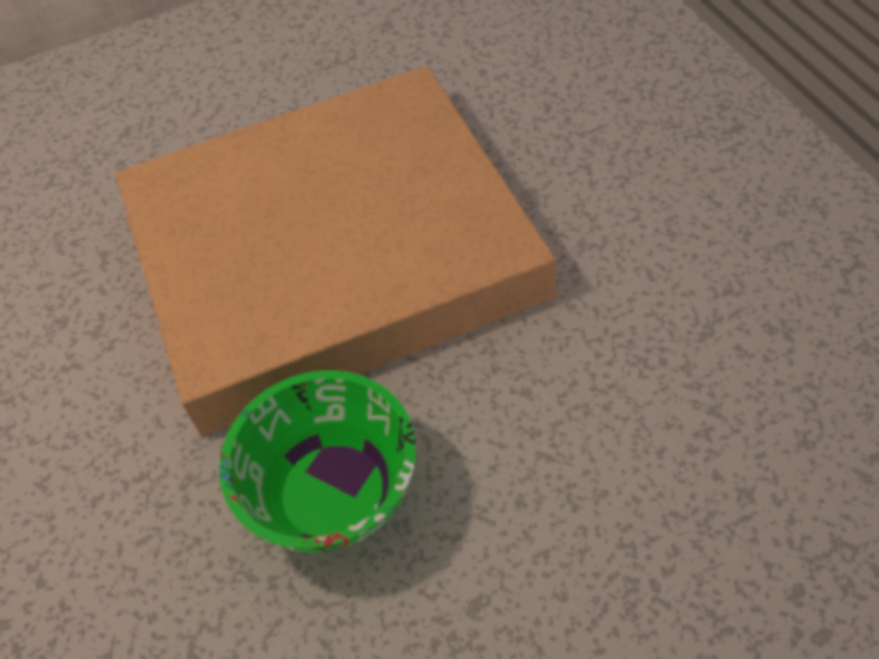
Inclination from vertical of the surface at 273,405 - 16 deg
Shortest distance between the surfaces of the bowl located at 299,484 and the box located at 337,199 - 1.6 cm
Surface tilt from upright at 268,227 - 90 deg
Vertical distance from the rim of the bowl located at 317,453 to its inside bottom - 3.6 cm
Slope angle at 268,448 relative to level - 64 deg
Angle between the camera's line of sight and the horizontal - 54 deg
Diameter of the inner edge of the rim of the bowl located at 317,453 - 7.7 cm
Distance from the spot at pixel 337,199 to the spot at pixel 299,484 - 15.9 cm
